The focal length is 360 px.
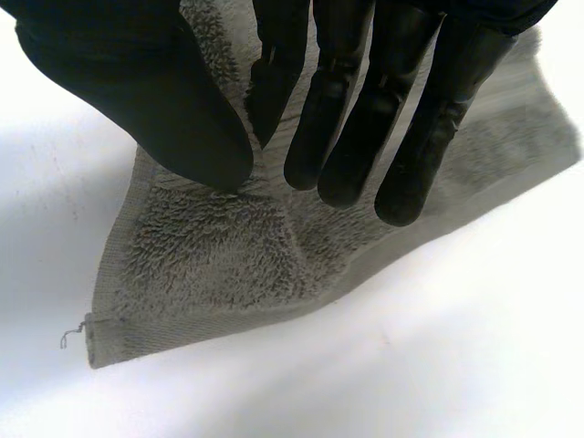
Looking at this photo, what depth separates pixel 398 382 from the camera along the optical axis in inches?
9.17

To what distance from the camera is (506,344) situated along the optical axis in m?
0.256

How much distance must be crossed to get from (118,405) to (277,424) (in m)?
0.090

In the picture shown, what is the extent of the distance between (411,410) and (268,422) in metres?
0.096

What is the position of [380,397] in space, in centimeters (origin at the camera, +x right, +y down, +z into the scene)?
(5.9, 11.7, 22.9)

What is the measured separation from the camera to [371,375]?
22.8 cm

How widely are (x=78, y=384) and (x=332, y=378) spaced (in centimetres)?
14.2

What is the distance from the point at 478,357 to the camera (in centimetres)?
25.0

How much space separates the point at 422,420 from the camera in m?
0.235

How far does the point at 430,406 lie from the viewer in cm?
23.8

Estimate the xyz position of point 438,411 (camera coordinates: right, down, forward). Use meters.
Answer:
(0.100, 0.131, 0.239)

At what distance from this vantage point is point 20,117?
0.183m

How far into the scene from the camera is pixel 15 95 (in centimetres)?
18.3

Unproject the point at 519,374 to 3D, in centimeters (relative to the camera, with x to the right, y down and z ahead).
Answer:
(16.7, 11.5, 25.7)

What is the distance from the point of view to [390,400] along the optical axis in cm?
23.1

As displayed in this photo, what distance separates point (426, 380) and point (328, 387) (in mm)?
70

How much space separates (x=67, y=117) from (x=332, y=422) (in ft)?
0.763
